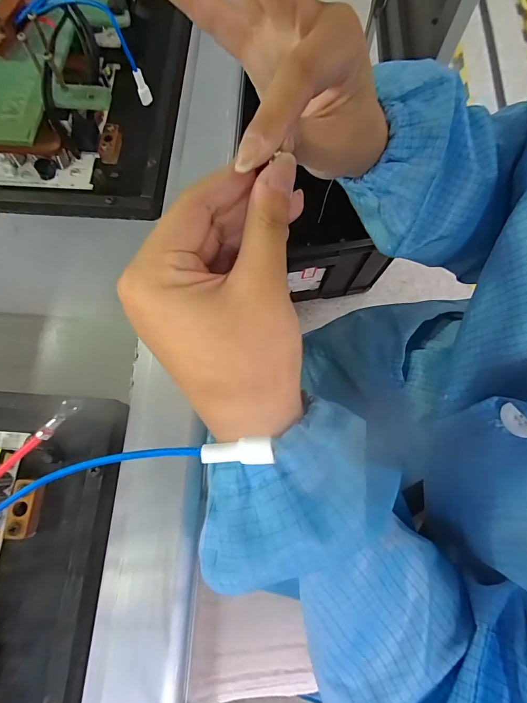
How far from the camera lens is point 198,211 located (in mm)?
140

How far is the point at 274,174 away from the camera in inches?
5.72

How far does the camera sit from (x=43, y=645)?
0.19 metres

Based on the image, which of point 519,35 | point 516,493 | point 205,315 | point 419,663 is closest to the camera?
point 205,315

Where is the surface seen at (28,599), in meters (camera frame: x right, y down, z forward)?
(-0.128, 0.133, 0.195)

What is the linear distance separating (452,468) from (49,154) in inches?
14.06

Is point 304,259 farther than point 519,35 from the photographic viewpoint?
No

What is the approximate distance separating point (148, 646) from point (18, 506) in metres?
0.24

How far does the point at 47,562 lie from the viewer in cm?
20.1

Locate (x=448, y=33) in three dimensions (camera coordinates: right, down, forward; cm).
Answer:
(34.7, -60.3, 69.1)

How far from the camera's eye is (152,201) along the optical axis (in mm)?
266

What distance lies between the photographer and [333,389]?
38.5 centimetres

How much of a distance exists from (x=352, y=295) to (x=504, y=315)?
89.8cm

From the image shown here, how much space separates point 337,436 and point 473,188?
206mm

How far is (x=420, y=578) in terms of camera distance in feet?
0.58

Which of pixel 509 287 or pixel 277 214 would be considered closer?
pixel 277 214

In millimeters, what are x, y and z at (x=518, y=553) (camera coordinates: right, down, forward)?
(126, 100, 191)

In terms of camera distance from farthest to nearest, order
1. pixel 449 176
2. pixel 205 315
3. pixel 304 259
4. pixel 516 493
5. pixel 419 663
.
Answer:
pixel 304 259, pixel 449 176, pixel 516 493, pixel 419 663, pixel 205 315

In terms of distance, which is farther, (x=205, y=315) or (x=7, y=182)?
(x=7, y=182)

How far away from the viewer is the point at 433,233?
0.882ft

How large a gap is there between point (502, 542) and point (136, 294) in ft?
0.72

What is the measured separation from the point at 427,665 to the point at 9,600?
213 mm

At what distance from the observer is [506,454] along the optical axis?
0.21 metres
